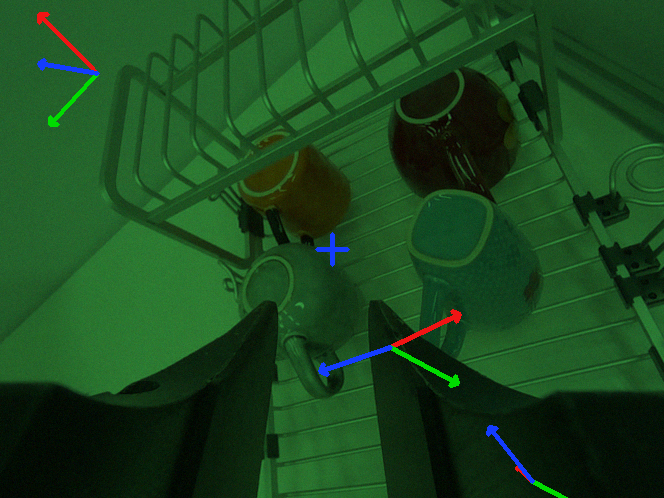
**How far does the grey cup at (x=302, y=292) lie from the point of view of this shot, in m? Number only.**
0.310

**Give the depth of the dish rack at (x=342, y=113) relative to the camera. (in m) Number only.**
0.243

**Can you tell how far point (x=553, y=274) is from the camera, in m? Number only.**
0.336

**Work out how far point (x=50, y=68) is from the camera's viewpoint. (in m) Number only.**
0.528

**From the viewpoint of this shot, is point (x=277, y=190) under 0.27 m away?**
No.

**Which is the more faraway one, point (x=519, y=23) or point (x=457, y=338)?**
point (x=457, y=338)

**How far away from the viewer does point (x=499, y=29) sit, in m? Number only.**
0.202

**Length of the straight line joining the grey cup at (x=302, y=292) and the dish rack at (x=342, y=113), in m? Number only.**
0.135

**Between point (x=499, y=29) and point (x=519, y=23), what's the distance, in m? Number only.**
0.009

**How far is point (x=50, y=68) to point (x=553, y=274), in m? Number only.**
0.642

